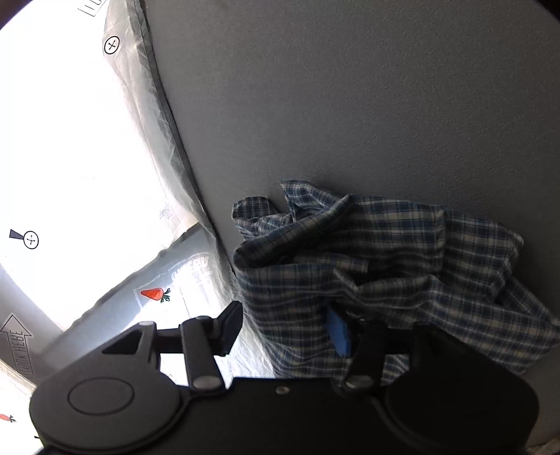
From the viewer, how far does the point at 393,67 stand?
0.349ft

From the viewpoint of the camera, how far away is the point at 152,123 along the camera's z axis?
0.339m

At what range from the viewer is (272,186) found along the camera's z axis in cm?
25.9

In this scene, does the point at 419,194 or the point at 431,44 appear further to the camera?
the point at 419,194

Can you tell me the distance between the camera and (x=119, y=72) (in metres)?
0.267

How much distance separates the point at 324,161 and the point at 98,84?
352 millimetres

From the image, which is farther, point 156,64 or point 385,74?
point 156,64

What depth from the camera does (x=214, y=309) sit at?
0.602m

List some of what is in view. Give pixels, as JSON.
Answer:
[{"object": "arrow label", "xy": [19, 345]}]

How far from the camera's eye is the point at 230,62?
19.0 centimetres

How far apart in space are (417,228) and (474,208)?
1.68 inches

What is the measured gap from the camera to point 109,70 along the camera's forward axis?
25.4 cm

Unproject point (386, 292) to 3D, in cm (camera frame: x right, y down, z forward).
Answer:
(4.9, 2.4, 11.7)

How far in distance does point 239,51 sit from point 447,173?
0.186m

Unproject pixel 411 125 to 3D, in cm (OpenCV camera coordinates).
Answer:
(7.1, -6.5, 12.2)

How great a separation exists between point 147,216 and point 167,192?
2.11 inches

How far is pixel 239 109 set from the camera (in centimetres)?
22.4

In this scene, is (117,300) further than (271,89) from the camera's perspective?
Yes
